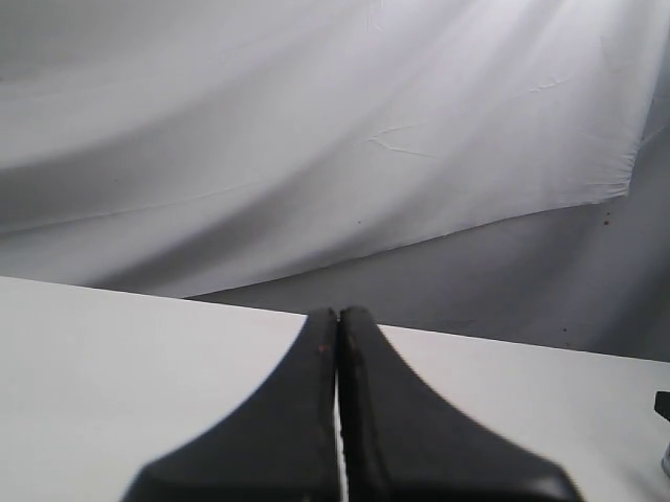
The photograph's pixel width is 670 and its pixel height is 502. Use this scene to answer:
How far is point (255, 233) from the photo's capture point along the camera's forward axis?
1065 millimetres

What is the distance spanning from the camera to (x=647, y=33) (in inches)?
38.29

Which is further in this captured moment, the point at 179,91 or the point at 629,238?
the point at 629,238

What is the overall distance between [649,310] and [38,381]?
1099 millimetres

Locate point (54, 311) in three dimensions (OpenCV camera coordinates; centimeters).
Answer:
(-34.2, 10.2, 64.0)

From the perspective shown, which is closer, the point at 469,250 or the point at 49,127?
the point at 49,127

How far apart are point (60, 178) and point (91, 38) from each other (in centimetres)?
26.0

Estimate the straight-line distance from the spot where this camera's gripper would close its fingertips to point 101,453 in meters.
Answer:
0.415

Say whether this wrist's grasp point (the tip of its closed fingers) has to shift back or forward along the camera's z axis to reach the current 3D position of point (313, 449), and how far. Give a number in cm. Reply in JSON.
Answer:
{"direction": "back", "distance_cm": 5.9}

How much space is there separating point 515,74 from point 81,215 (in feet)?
2.849

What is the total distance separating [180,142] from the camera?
954 millimetres

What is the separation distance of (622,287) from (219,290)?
85.0cm

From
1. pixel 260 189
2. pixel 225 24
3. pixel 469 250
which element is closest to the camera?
pixel 225 24

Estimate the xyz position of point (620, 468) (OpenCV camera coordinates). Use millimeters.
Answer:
(304, 254, 550)

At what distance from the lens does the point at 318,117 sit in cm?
98.7

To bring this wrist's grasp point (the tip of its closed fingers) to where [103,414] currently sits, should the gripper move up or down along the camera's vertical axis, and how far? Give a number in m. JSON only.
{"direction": "down", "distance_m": 0.144}

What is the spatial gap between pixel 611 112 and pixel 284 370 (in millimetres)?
1126

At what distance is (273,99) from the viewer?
955mm

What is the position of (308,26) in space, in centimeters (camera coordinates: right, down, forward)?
(-4.3, -35.1, 90.2)

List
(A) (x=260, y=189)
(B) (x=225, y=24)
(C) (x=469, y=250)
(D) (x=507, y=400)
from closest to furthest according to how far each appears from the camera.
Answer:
(D) (x=507, y=400), (B) (x=225, y=24), (A) (x=260, y=189), (C) (x=469, y=250)

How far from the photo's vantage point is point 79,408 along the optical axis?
0.490m

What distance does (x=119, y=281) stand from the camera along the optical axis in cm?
103.1

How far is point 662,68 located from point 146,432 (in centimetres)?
107.3

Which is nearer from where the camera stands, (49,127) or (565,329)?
(49,127)

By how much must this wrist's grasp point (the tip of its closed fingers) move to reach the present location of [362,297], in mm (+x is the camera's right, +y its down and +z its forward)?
(66, 126, 1047)

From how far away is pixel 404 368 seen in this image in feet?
0.295

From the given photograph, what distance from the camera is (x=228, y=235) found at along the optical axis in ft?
3.454
